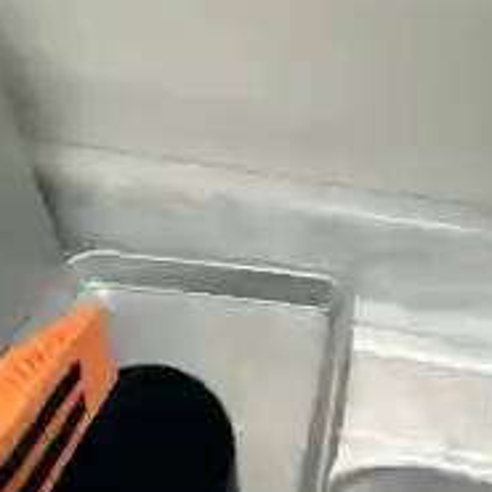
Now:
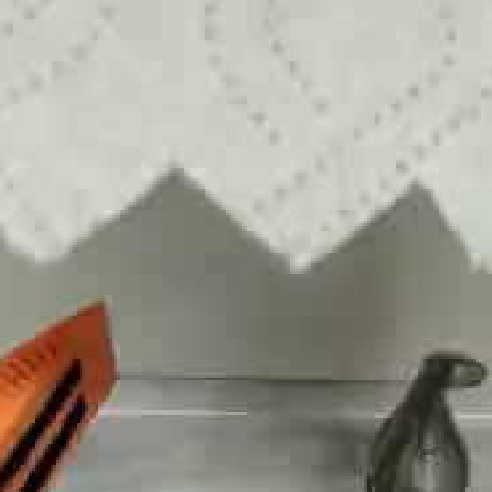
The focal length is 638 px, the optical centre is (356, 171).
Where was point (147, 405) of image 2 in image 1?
out of view
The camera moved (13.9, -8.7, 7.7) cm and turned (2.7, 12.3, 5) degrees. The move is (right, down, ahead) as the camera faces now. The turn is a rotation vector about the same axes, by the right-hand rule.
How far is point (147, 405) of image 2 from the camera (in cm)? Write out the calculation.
In image 1: out of view, so can't triangulate
Depth by eye ≈ 39.8 cm
